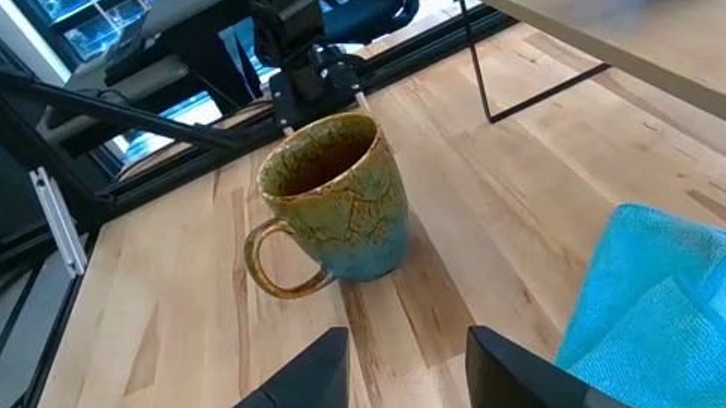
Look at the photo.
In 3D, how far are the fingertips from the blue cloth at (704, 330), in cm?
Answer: Something like 22.0cm.
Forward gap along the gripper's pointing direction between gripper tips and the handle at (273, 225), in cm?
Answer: Still 23.3cm.
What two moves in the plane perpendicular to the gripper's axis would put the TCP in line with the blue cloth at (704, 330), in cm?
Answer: You'd move 16.5cm to the right and 6.7cm down.
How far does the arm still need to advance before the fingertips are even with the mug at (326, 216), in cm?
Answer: The mug at (326, 216) is 23.1cm ahead.
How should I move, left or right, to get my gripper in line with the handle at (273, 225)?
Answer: Confirmed: left.
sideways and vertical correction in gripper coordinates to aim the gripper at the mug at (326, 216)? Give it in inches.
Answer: It's 1.6in to the left and 1.3in down in the gripper's frame.
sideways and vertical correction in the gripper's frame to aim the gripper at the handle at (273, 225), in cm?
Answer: You'd move 7.8cm to the left and 4.0cm down.
